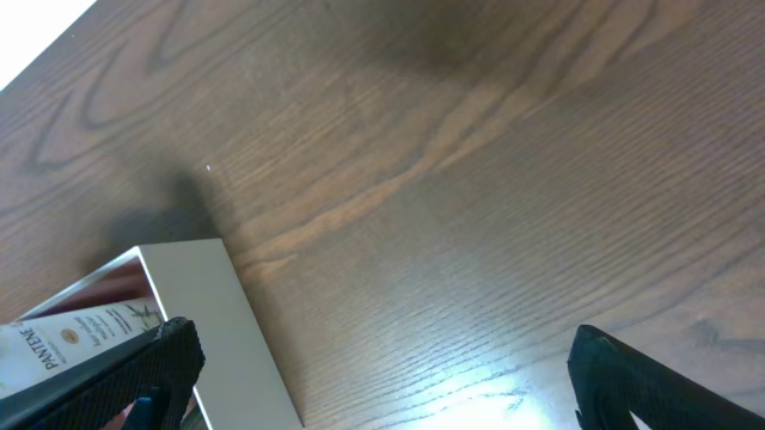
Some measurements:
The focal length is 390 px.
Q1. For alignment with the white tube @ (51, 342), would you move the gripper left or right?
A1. left

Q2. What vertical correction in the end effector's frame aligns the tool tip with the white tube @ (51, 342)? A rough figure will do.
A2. 98 millimeters down

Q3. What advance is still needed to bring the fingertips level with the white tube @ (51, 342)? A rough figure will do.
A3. 108 millimeters

